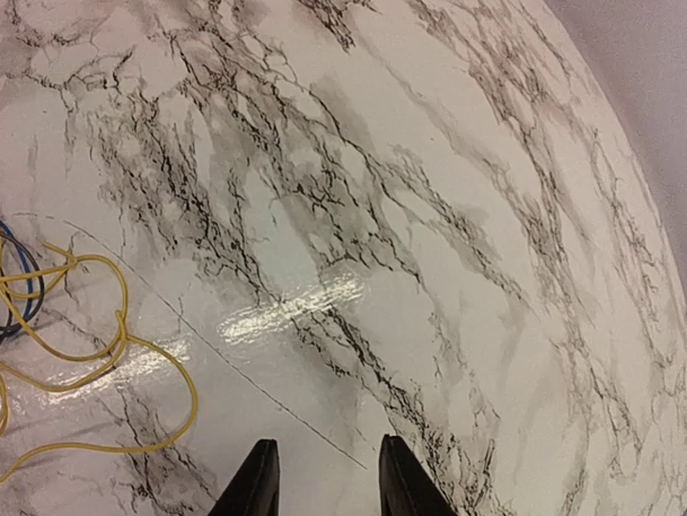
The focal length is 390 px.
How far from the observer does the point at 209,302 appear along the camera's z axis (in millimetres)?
165

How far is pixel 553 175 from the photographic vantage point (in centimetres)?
26.8

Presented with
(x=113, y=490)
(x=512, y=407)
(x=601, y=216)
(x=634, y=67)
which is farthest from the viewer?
(x=634, y=67)

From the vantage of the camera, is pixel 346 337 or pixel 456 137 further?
pixel 456 137

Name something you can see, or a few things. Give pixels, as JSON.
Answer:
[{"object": "hair-thin dark strand", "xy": [213, 347]}]

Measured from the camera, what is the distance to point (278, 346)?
6.75 inches

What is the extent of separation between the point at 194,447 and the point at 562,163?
0.319 metres

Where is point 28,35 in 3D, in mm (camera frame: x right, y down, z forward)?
(-193, -139, 157)

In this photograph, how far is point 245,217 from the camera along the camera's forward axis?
0.180m

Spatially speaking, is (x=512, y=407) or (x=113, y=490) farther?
(x=512, y=407)

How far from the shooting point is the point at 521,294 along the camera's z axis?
0.228m

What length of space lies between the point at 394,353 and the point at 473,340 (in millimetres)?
51

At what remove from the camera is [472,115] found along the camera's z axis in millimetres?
250

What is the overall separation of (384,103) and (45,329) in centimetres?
22.1

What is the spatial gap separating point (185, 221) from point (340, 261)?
7.7 centimetres

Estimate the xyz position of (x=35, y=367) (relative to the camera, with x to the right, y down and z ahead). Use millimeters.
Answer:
(-136, 49, 130)

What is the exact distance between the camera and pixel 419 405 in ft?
0.616

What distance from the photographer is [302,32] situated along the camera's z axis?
21.9 centimetres
